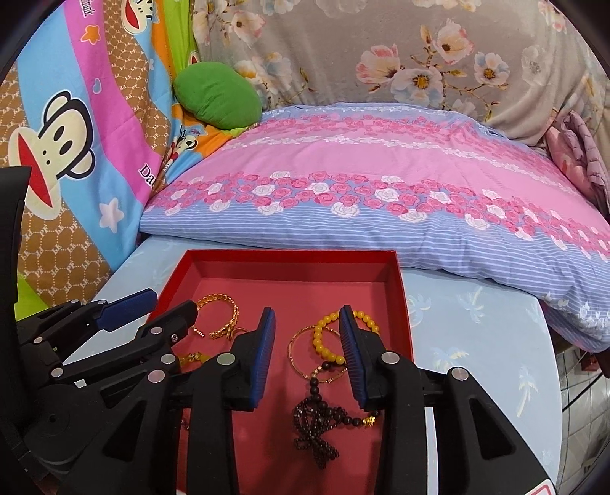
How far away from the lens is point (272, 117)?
2.608 feet

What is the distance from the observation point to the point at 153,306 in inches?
6.05

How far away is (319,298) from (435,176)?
312 millimetres

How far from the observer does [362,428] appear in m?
0.148

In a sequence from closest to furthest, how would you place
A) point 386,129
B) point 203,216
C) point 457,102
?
point 203,216 < point 386,129 < point 457,102

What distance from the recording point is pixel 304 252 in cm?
24.0

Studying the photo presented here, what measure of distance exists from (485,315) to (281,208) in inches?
11.73

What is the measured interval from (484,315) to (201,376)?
0.880ft

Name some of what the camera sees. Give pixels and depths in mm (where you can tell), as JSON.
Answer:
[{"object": "red box", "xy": [400, 301], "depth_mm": 190}, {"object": "grey floral cover", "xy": [419, 57]}, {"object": "yellow bead bracelet", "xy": [324, 343]}]

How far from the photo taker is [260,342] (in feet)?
0.299

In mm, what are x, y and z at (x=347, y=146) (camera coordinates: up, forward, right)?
(251, 491, 94)

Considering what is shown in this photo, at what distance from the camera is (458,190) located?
0.330 m

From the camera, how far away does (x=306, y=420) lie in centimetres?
15.5

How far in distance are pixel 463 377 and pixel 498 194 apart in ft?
1.405

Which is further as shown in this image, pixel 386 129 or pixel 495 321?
pixel 386 129

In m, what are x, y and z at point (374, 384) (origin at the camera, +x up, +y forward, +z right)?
(-0.043, 0.069, 0.023)

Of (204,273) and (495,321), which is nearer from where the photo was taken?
(495,321)

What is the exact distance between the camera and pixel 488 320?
0.194m
